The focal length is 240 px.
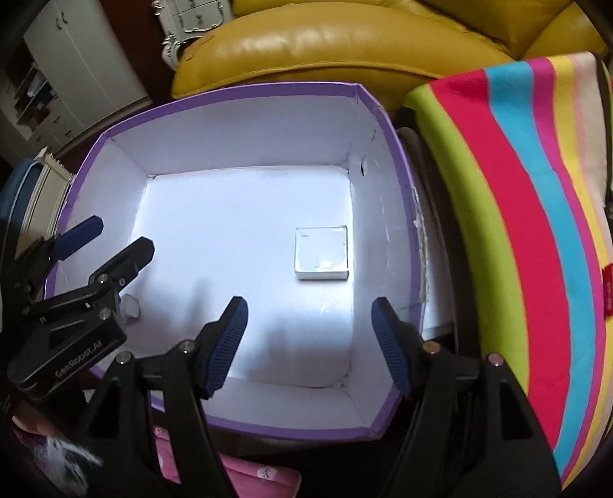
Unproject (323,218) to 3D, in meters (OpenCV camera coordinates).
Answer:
(0.013, -0.025, 0.216)

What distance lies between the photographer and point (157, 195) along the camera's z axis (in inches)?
9.31

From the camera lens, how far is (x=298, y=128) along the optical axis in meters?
0.186

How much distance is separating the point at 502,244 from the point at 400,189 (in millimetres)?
74

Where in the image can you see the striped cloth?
(536, 230)

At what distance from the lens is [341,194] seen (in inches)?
8.67

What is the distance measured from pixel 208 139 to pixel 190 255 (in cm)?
11.5

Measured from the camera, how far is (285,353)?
0.189 metres

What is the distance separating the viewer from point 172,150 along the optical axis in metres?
0.206

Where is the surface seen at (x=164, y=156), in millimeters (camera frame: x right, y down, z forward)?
(-158, -98, 212)

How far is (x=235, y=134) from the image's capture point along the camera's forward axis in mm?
191

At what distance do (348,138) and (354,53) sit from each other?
0.083m

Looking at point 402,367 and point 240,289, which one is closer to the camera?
point 402,367

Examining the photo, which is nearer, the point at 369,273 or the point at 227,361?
the point at 227,361

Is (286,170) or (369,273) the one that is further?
(286,170)

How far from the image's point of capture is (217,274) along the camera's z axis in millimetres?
210

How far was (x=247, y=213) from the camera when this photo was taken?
0.222 meters

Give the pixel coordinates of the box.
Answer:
(373, 153)

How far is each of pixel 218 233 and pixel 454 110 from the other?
24.0 cm
